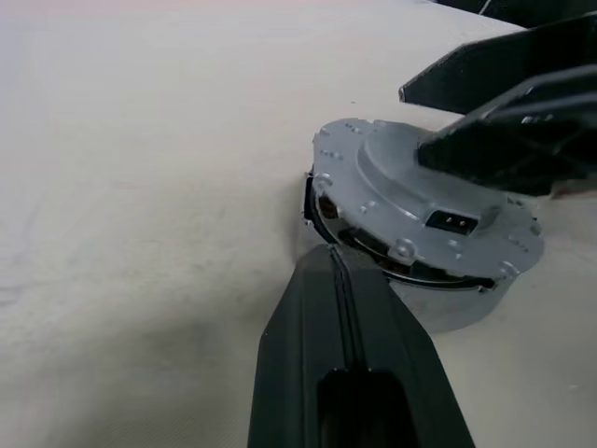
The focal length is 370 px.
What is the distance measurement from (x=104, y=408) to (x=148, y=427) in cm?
1.6

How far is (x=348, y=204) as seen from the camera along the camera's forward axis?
11.4cm

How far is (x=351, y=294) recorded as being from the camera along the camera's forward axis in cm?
6.9

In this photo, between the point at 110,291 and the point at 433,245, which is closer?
the point at 433,245

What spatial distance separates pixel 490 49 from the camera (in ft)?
0.443

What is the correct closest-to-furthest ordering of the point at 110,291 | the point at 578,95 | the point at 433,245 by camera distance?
1. the point at 578,95
2. the point at 433,245
3. the point at 110,291

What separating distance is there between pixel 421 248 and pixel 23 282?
5.81 inches

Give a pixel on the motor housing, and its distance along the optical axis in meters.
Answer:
[448,308], 0.131 meters

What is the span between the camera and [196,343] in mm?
129

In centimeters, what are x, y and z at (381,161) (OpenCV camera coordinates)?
(2.7, -2.1, 12.0)

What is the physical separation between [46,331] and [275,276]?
0.278 feet

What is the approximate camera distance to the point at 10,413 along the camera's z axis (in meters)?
0.107

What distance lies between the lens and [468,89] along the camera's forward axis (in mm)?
140

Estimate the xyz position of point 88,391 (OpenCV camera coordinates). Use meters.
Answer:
(-0.066, 0.052, 0.114)

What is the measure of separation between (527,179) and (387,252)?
0.042m

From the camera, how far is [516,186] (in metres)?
0.100

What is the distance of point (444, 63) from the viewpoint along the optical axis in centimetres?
14.0

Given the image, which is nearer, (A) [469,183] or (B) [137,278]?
(A) [469,183]
